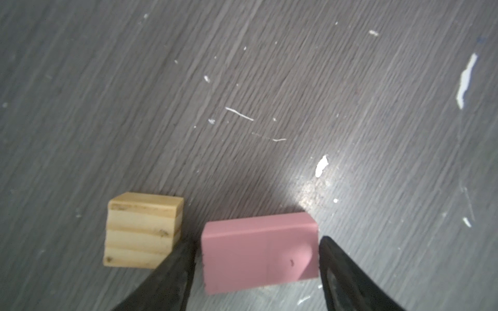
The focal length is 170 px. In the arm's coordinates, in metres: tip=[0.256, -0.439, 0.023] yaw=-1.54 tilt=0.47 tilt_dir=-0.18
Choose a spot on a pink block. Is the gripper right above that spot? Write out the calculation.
Pink block: pixel (258, 255)
Going straight down, the gripper lands at: (252, 250)
Gap right in the picture ≈ 0.002 m
Gap up in the picture ≈ 0.002 m
Picture right, in the arm's axes = (cos(yaw), sin(yaw)) = (cos(-1.54), sin(-1.54)) = (0.031, -1.000)
Picture up, in the arm's axes = (-sin(yaw), cos(yaw)) = (1.000, 0.031)
Move = gap right × picture right + gap up × picture up = 0.002 × (0.031, -1.000) + 0.002 × (1.000, 0.031) = (0.002, -0.002) m
Target = tip + move = (0.256, -0.439) + (0.002, -0.002) = (0.258, -0.441) m
Length of the move = √(0.002² + (-0.002)²) = 0.003 m
Lined up (within 0.02 m)? 0.003 < 0.02, so yes
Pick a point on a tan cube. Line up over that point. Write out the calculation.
Tan cube: pixel (143, 231)
Going straight down, the gripper lands at: (252, 250)
Gap right in the picture ≈ -0.052 m
Gap up in the picture ≈ 0.016 m
Picture right, in the arm's axes = (cos(yaw), sin(yaw)) = (cos(-1.54), sin(-1.54)) = (0.031, -1.000)
Picture up, in the arm's axes = (-sin(yaw), cos(yaw)) = (1.000, 0.031)
Move = gap right × picture right + gap up × picture up = -0.052 × (0.031, -1.000) + 0.016 × (1.000, 0.031) = (0.014, 0.052) m
Target = tip + move = (0.256, -0.439) + (0.014, 0.052) = (0.270, -0.387) m
Length of the move = √(0.014² + 0.052²) = 0.054 m
Lined up to begin with (within 0.02 m)? 0.054 ≥ 0.02, so no
